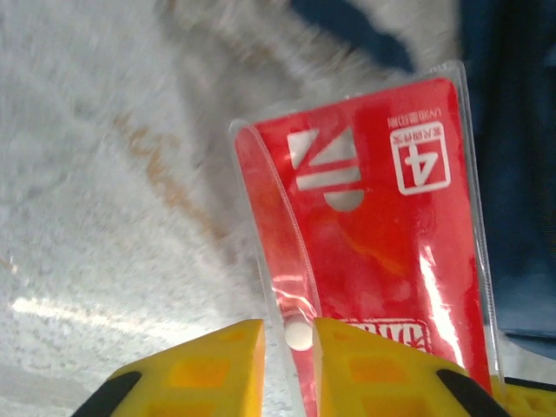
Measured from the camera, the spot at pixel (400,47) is 7.9 inches away.
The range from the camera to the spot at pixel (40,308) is 5.4 inches.
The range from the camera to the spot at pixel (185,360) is 2.8 inches.
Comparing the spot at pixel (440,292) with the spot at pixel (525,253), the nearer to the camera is the spot at pixel (440,292).
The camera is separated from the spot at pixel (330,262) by 5.1 inches.
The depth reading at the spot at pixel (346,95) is 7.4 inches.
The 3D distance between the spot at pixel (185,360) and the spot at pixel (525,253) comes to 9.3 inches.
